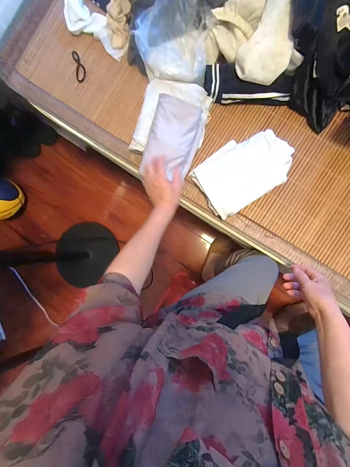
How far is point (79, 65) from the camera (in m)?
0.658
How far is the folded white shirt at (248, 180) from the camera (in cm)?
57.4
